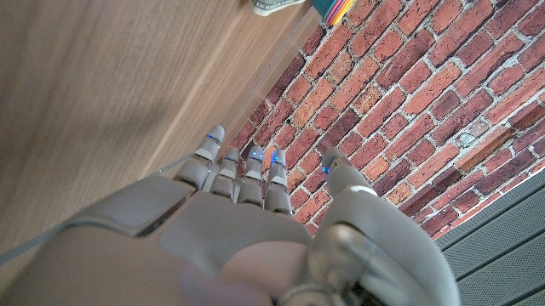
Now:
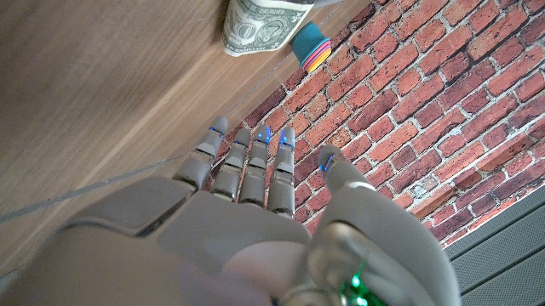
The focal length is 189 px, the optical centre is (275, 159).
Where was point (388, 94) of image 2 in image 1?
[422, 35]
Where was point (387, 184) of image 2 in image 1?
[426, 137]
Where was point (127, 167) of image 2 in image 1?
[174, 155]
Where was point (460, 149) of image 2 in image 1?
[517, 82]
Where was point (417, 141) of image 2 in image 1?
[461, 83]
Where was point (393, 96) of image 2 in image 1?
[429, 36]
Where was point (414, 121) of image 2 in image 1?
[456, 61]
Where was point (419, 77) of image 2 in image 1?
[460, 6]
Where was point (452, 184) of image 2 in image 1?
[508, 125]
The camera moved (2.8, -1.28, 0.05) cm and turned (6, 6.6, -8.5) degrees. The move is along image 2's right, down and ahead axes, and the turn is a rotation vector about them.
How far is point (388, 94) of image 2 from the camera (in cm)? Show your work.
Match in image 1: (422, 35)
Lens distortion: small, but non-square pixels can throw off triangulation
Depth ≈ 68.1 cm
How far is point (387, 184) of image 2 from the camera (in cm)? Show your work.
Match in image 1: (426, 137)
Lens distortion: small
Without the rotation = (426, 137) rotated by (-6, -6.6, 8.5) degrees = (393, 177)
Disparity in y = 177 − 184 = -7 px, too small to triangulate
Depth ≈ 73.9 cm
